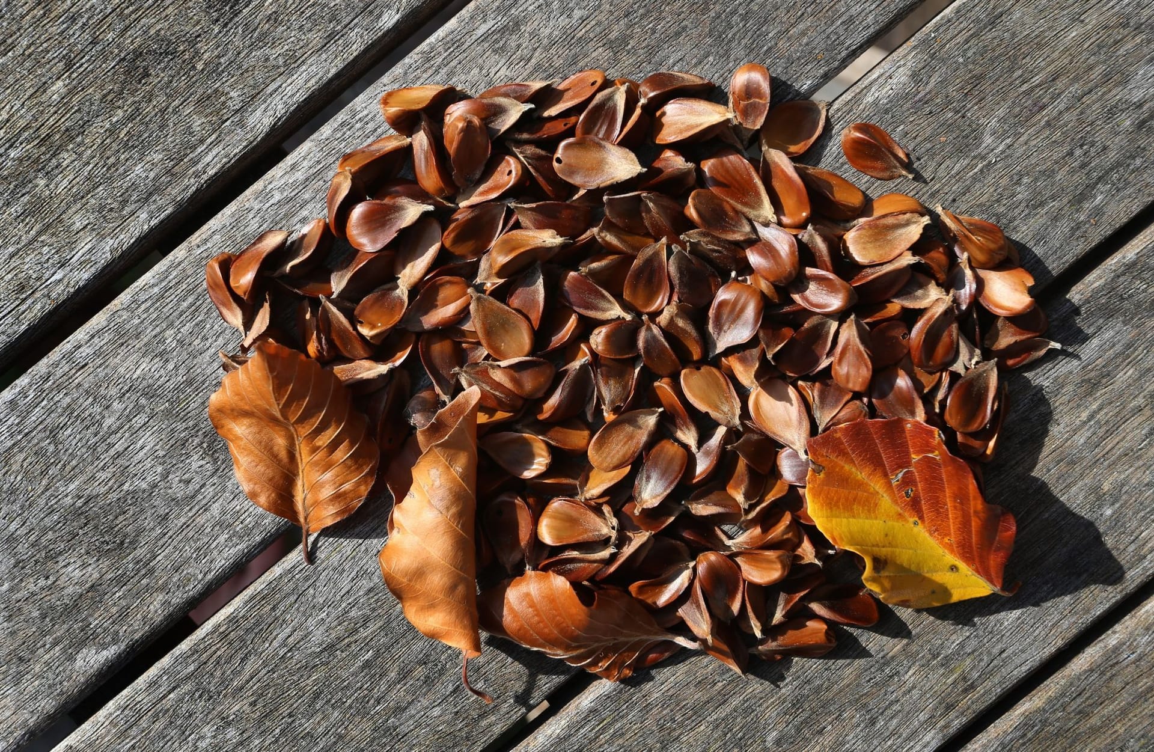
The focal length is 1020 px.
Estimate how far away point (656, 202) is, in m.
0.184
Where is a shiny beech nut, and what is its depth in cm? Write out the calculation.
Position in the image: (594, 163)
Edges: (553, 158), (644, 169)
Size in the image = √((644 − 553)² + (169 − 158)²) = 92 px
True size ≈ 1.7 cm
Distance = focal length × true size / size in the image = 1020 × 1.7 / 92 = 18.8 cm
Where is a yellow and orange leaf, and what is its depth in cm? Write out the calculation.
Position in the image: (907, 513)
Edges: (820, 435), (1004, 594)
Size in the image = √((1004 − 820)² + (594 − 435)²) = 243 px
True size ≈ 4.4 cm
Distance = focal length × true size / size in the image = 1020 × 4.4 / 243 = 18.5 cm
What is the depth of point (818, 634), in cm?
19.1
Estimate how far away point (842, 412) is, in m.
0.186
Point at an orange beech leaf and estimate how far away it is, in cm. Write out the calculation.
Position in the image: (440, 532)
Edges: (449, 403), (465, 684)
Size in the image = √((465 − 449)² + (684 − 403)²) = 281 px
True size ≈ 5.1 cm
Distance = focal length × true size / size in the image = 1020 × 5.1 / 281 = 18.5 cm
